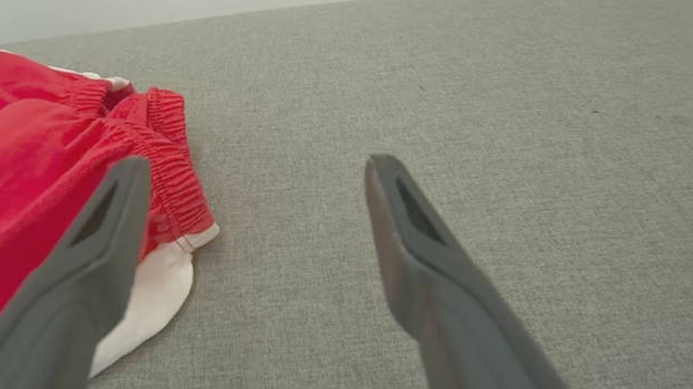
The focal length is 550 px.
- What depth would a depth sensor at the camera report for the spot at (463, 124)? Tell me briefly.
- 0.286 m or so.
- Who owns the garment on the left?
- I can't tell from the photo who owns the garment.
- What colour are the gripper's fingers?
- The gripper's fingers are grey.
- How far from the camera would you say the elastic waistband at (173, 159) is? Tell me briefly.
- Maybe 0.197 m.
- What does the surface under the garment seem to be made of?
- It seems to be covered in woven fabric.
